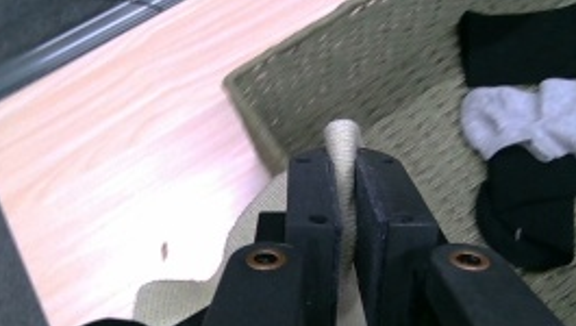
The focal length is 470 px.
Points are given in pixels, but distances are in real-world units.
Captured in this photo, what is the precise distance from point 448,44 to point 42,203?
394mm

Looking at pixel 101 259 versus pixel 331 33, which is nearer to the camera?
pixel 331 33

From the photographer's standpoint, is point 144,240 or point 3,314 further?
point 3,314

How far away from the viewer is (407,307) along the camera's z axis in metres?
0.084

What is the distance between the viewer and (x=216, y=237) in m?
0.397

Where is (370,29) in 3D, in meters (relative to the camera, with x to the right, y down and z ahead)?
(0.063, -0.101, 0.361)

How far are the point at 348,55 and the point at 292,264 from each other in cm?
31.8

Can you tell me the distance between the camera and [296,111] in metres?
0.399

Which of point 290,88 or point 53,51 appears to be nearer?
point 290,88

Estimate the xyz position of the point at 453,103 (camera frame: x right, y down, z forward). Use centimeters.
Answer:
(14.6, -5.2, 41.3)

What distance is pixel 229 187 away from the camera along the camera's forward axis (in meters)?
0.412

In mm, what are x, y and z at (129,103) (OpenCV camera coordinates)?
(-148, -56, 453)

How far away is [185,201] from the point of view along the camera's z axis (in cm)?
41.2

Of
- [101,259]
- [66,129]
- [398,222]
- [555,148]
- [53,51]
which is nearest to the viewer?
[398,222]

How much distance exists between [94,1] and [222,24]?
1.004 meters

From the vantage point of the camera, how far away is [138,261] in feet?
1.305

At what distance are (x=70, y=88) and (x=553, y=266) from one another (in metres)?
0.453

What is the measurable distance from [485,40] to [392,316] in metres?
0.394

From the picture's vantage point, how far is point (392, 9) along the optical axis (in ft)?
1.169

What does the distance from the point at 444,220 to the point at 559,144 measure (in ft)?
0.361

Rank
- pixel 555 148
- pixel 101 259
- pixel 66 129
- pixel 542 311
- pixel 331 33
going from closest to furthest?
pixel 542 311
pixel 331 33
pixel 555 148
pixel 101 259
pixel 66 129

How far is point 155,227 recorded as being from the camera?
407 mm

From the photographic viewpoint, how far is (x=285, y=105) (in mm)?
382
